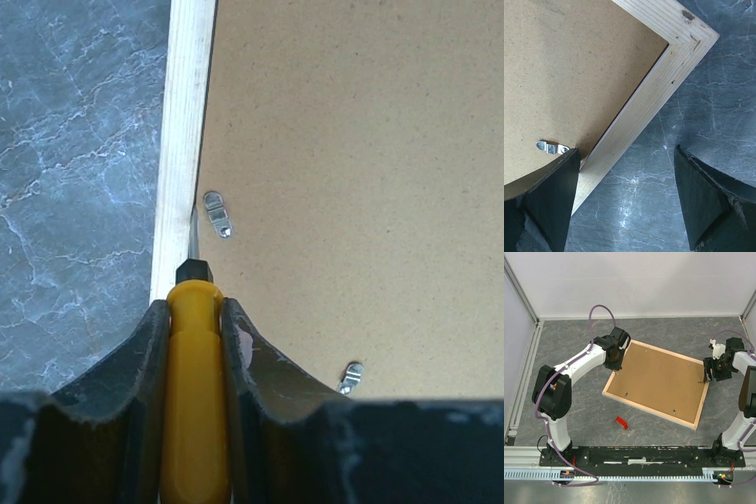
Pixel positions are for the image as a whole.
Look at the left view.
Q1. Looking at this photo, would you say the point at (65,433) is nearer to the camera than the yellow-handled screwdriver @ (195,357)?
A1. yes

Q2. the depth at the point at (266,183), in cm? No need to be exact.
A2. 20

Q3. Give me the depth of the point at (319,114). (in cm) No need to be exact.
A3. 19

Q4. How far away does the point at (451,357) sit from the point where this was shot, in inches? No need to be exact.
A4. 9

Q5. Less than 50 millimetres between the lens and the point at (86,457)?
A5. yes

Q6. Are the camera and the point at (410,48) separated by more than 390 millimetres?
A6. no

